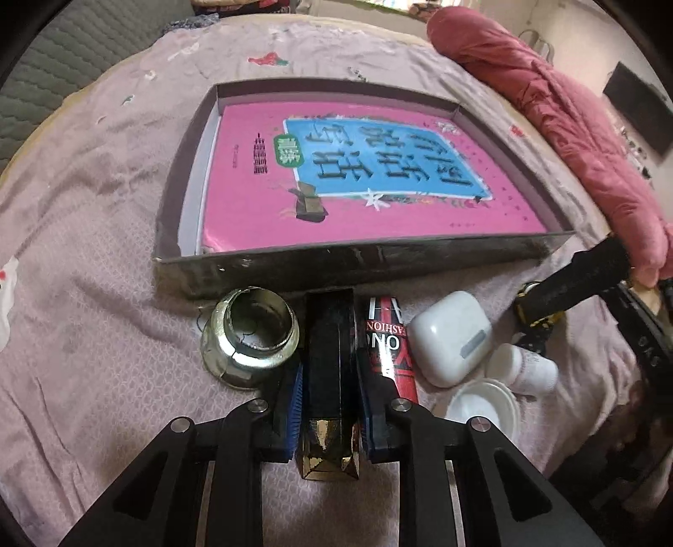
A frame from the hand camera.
### What is the distance between the camera and pixel [546, 294]?
~111 mm

### Length of the straight line joining pixel [215, 324] and pixel [478, 402]?
~130 mm

### What's the camera depth reading for pixel [369, 221]?
~150 mm

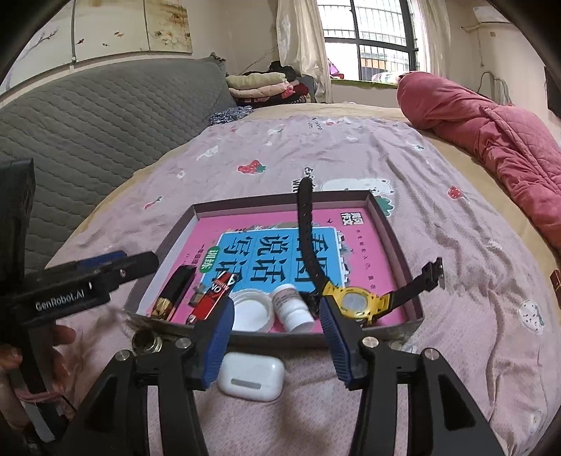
### What is the distance between the camera and pixel [288, 166]?
~487 mm

### Length of the straight line joining pixel [184, 184] and pixel [167, 119]?
~678 mm

### What's the camera depth reading for pixel [167, 119]?
~845 mm

